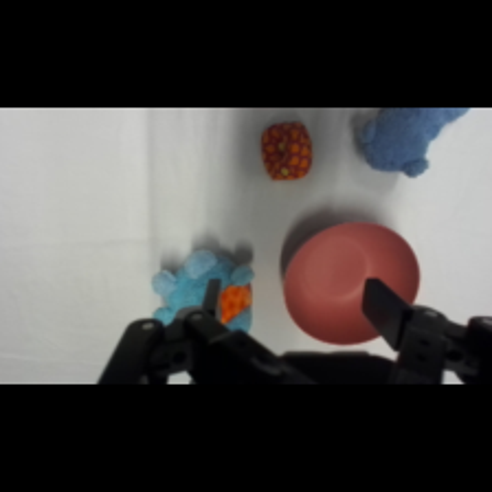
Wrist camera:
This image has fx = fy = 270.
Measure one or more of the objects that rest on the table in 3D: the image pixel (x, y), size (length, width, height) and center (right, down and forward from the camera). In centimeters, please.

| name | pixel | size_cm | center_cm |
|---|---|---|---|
| red bowl | [323, 284] | [17.7, 15.5, 5.4] | [14.4, 5.1, 38.4] |

